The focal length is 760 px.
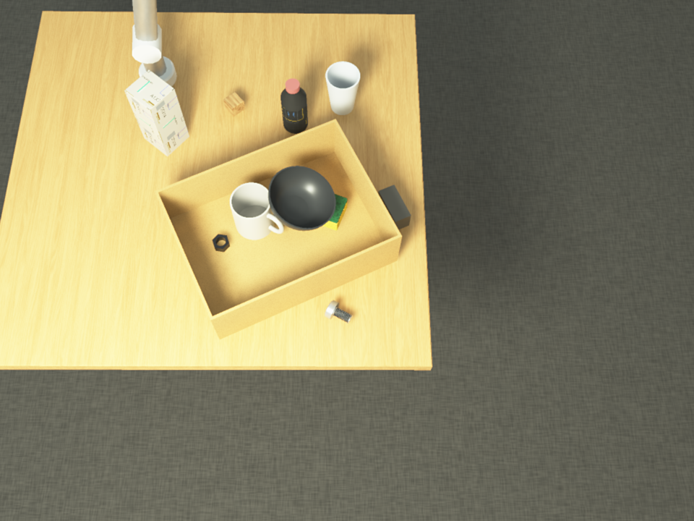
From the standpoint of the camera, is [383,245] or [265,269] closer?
[383,245]

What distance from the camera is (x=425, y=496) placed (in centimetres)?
227.9

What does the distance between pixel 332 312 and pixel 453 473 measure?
3.399ft

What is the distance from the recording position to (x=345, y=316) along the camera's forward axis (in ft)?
4.938

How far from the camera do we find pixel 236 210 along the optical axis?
62.34 inches

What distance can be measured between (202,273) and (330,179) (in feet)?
1.141

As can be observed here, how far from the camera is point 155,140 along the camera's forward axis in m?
1.644

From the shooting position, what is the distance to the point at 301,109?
1.628m

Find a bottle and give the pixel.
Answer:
[294, 107]

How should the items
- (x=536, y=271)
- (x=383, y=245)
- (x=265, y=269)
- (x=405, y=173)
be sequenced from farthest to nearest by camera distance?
(x=536, y=271) > (x=405, y=173) > (x=265, y=269) > (x=383, y=245)

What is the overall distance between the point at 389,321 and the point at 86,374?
4.242 ft

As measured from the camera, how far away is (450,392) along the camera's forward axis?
240.6 centimetres

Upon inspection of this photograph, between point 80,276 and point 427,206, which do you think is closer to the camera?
point 80,276

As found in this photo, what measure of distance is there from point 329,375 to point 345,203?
963 mm

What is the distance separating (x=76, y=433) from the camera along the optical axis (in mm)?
2336

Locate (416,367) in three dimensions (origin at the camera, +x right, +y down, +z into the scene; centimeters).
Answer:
(13.9, 21.2, 150.2)

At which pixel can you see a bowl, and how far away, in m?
[301,198], 1.568 m

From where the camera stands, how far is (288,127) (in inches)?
66.55

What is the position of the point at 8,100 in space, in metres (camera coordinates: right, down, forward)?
(-1.263, -0.595, 2.818)
